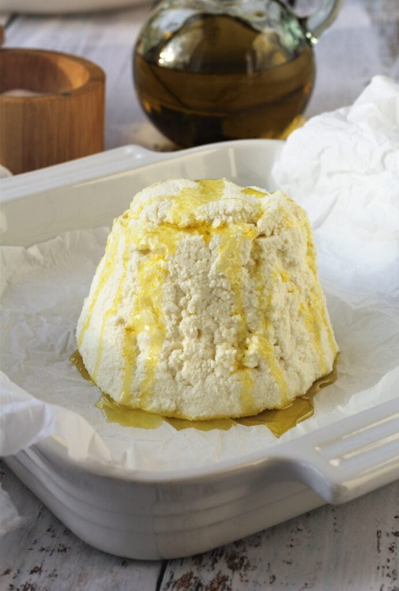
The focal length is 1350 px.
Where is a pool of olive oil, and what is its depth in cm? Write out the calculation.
Pixel: (266, 416)
Edge pixels: (96, 404), (313, 412)
Apparent size = sqrt((313 - 96)^2 + (412 - 404)^2) = 217 px
True size: about 9.5 cm
Depth = focal length * true size / apparent size = 1350 * 9.5 / 217 = 59.1 cm
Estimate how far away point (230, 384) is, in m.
0.589
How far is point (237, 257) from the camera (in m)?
0.585
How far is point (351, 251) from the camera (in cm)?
70.6
